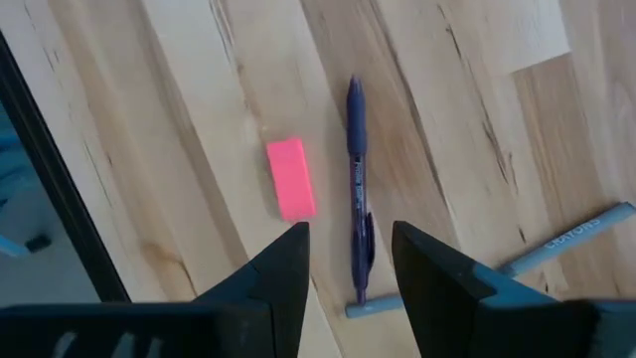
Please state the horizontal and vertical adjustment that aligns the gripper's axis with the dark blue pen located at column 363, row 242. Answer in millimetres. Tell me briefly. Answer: It's 13 mm right and 51 mm down.
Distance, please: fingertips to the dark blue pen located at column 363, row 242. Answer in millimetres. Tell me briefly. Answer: Around 94 mm to the dark blue pen.
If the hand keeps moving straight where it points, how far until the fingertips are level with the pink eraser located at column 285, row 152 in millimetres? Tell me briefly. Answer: 91 mm or so.
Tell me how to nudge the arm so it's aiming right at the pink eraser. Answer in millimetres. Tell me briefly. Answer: Roughly 34 mm left and 3 mm up.
